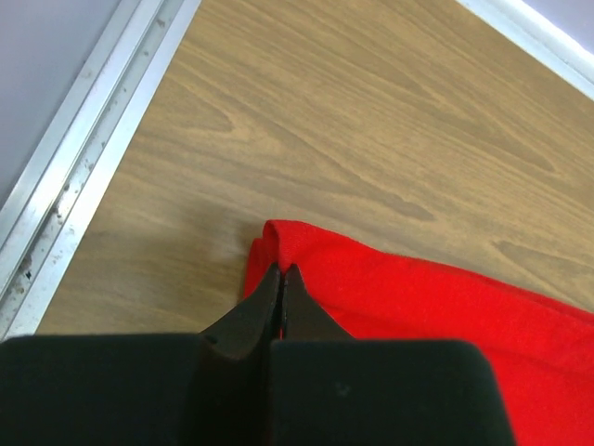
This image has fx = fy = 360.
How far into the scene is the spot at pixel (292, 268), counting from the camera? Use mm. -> About 140 millimeters
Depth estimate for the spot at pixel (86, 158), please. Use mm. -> About 196 millimeters
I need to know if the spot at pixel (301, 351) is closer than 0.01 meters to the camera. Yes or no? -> No
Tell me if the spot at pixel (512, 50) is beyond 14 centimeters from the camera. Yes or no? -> Yes
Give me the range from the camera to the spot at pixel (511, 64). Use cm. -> About 26.1 centimeters
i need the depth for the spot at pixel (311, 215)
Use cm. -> About 20.7 centimeters
